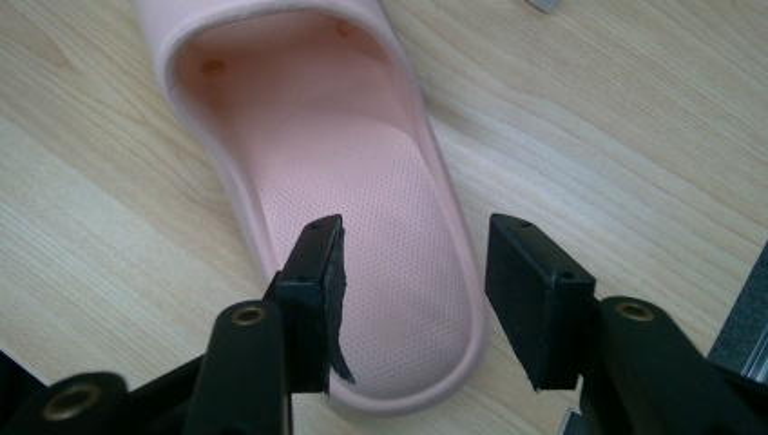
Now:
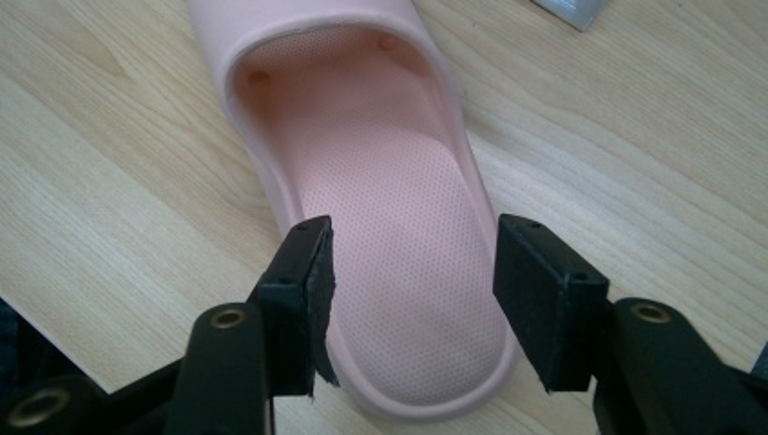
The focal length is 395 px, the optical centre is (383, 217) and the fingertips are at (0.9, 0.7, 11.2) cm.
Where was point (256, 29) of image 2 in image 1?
[194, 16]
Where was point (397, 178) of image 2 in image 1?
[358, 169]
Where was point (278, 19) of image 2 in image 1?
[217, 4]
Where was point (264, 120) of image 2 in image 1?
[216, 111]
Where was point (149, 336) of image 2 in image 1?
[108, 340]
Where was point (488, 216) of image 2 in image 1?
[452, 205]
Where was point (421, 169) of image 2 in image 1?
[383, 159]
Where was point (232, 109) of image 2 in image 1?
[176, 99]
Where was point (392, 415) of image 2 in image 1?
[363, 411]
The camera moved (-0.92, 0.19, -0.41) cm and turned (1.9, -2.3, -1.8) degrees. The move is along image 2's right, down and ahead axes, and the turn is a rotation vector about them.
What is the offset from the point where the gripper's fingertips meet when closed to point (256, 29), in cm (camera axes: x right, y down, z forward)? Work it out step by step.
Same point in image 1: (194, 16)
Lens distortion: small
Corrected for the turn = (194, 16) rotated by (-1.9, 2.3, 1.8) degrees = (222, 30)
Parallax in x = 222 - 256 = -34 px
Pixels from centre = 222 - 383 = -161 px
Depth = (focal length * move right - pixels from centre * move ahead) / parallax = (395 * (-0.92) - (-161) * (-0.41)) / (-34) = (-363.4 - 66.01) / (-34) = -429.41 / (-34) = 12.6 cm
Right of the camera = (x - centre x) * depth / focal length = (256 - 383) * 12.6 / 395 = -4.1 cm
Down from the camera = (y - centre y) * depth / focal length = (29 - 217) * 12.6 / 395 = -6.0 cm
From the fingertips = (right, down, depth) - fingertips = (-4.1, -6.0, 12.6) - (0.9, 0.7, 11.2) = (-5.0, -6.7, 1.4) cm
Is that point where the fingertips would close? no
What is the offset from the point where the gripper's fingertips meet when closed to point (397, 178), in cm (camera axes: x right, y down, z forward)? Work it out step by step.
Same point in image 1: (358, 169)
Lens distortion: small
Corrected for the turn = (358, 169) rotated by (-1.9, 2.3, 1.8) degrees = (375, 182)
Parallax in x = 375 - 397 = -22 px
Pixels from centre = 375 - 383 = -8 px
Depth = (focal length * move right - pixels from centre * move ahead) / parallax = (395 * (-0.92) - (-8) * (-0.41)) / (-22) = (-363.4 - 3.28) / (-22) = -366.68 / (-22) = 16.7 cm
Right of the camera = (x - centre x) * depth / focal length = (397 - 383) * 16.7 / 395 = 0.6 cm
Down from the camera = (y - centre y) * depth / focal length = (178 - 217) * 16.7 / 395 = -1.6 cm
From the fingertips = (right, down, depth) - fingertips = (0.6, -1.6, 16.7) - (0.9, 0.7, 11.2) = (-0.3, -2.3, 5.5) cm
Is that point where the fingertips would close? no
